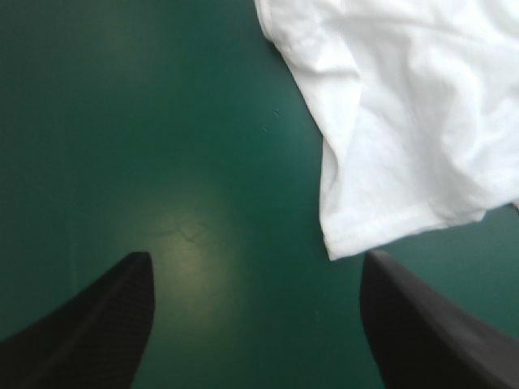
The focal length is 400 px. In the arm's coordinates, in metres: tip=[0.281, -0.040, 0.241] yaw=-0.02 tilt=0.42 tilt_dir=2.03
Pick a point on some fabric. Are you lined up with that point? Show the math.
Fabric: at (408, 83)
Going straight down, the gripper lands at: (304, 219)
Gap right in the picture ~ 0.069 m
Gap up in the picture ~ 0.089 m
Picture right, in the arm's axes = (cos(yaw), sin(yaw)) = (cos(-0.02), sin(-0.02)) = (1.000, -0.020)
Picture up, in the arm's axes = (-sin(yaw), cos(yaw)) = (0.020, 1.000)
Move = gap right * picture right + gap up * picture up = 0.069 * (1.000, -0.020) + 0.089 * (0.020, 1.000) = (0.071, 0.088) m
Goal = tip + move = (0.281, -0.040) + (0.071, 0.088) = (0.352, 0.048) m
Length of the move = sqrt(0.071**2 + 0.088**2) = 0.113 m
Lined up (within 0.02 m)? 0.113 >= 0.02, so no
